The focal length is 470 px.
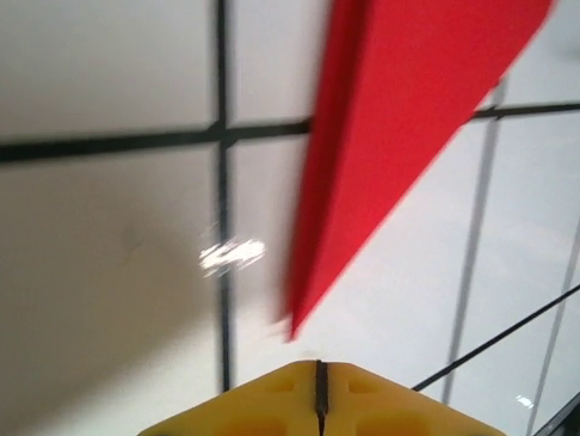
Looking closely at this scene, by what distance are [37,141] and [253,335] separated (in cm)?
6.5

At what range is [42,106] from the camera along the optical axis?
0.07 m

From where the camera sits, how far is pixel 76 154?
7.9 cm

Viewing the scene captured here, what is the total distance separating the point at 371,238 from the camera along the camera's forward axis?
0.431 feet

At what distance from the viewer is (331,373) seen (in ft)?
0.28

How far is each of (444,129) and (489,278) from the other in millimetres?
77

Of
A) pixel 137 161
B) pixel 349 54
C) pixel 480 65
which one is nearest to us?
pixel 137 161

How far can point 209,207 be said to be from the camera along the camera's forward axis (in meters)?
0.10

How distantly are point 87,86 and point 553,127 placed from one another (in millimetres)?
169

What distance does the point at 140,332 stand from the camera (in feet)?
0.32

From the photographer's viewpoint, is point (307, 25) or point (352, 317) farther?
point (352, 317)

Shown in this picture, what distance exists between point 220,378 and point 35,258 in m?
0.05

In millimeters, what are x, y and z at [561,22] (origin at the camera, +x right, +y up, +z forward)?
(95, 69, 159)

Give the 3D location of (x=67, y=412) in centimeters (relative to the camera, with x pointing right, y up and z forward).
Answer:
(-4.3, -3.7, 9.2)

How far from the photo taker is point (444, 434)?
64mm

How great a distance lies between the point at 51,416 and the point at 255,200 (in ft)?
0.19

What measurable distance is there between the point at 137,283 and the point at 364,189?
2.31 inches

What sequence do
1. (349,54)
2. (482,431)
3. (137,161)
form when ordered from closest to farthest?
(482,431), (137,161), (349,54)

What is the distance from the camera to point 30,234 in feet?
0.26

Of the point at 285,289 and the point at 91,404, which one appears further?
the point at 285,289

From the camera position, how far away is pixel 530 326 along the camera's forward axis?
22.5cm

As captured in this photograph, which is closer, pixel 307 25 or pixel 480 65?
pixel 307 25

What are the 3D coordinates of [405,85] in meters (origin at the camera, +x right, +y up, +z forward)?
(0.030, 0.034, 0.119)
